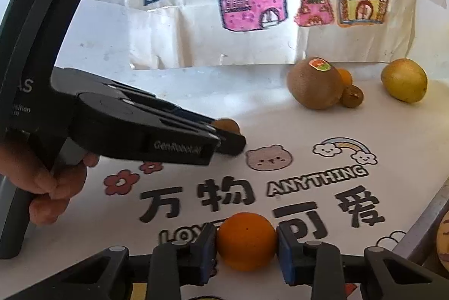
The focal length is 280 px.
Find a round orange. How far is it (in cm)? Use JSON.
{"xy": [246, 243], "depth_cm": 12.8}
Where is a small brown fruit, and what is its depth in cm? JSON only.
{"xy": [351, 99], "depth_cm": 29.1}
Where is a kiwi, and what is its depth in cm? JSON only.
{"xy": [315, 83], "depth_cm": 27.6}
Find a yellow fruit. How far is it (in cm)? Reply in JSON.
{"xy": [404, 78], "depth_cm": 29.4}
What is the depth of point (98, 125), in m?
0.11
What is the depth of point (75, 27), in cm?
24.5
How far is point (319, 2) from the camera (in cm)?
27.6
